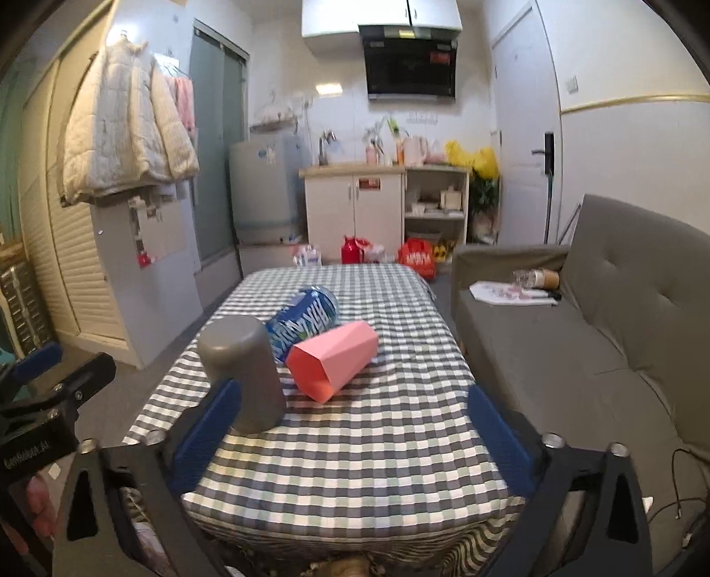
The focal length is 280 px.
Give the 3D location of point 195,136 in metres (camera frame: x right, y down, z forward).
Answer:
(-0.940, -0.910, 1.269)

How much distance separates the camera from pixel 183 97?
102.2cm

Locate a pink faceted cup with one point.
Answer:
[335, 360]

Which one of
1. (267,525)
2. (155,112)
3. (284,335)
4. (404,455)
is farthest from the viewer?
(155,112)

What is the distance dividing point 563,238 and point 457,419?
1.317 meters

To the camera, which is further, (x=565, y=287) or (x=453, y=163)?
(x=453, y=163)

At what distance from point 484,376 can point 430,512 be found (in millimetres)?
627

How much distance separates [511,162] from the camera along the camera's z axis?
1.646 meters

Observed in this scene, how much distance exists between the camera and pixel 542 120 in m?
1.118

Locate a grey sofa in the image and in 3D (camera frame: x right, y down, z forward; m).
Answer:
(580, 340), at (0.713, 0.155, 0.651)

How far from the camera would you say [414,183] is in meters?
2.044

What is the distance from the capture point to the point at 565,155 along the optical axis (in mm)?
988

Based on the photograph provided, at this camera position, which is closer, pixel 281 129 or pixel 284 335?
pixel 284 335

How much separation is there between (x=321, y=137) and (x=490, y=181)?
1419 mm

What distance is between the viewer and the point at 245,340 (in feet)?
0.699

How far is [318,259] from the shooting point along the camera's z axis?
1970 mm

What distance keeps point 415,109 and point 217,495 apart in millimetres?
2519

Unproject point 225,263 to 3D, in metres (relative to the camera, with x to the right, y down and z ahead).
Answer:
(-0.964, -0.193, 1.914)

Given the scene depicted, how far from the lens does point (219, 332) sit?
221mm

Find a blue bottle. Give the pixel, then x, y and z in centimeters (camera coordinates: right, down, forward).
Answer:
(305, 320), at (-5.8, 3.8, 32.6)
